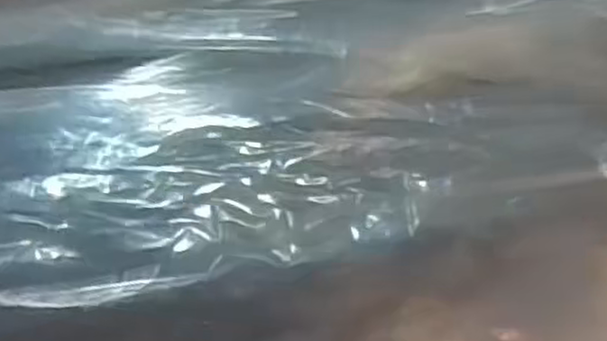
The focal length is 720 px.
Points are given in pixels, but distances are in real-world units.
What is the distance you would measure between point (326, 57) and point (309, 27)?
29 mm

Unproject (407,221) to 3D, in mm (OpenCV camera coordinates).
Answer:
(52, 26, 384)

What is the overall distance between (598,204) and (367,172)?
0.410 ft

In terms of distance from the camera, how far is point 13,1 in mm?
434

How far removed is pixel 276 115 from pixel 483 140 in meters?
0.115

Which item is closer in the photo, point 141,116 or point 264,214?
point 264,214

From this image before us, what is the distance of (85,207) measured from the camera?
1.223 feet

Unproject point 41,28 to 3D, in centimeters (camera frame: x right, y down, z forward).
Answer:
(-16.7, -9.0, 44.1)

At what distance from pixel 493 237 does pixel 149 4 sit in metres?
0.251

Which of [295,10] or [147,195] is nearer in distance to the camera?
[147,195]

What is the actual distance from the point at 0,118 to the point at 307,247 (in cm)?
20.0

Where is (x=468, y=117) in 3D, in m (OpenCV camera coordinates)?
(0.091, -0.030, 0.424)

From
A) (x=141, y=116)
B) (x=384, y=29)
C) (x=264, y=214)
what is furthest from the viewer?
(x=384, y=29)

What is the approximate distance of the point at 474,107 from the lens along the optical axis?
0.429m

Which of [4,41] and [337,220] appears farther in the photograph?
[4,41]

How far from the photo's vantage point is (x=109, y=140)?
0.400m

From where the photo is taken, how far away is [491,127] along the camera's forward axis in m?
0.421

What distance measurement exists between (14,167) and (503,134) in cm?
27.1

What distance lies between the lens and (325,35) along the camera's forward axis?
45.3cm

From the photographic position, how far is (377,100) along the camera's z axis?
0.425 m

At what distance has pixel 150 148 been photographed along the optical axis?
400mm

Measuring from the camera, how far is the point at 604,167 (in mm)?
410

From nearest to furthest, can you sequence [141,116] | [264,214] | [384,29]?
[264,214] < [141,116] < [384,29]
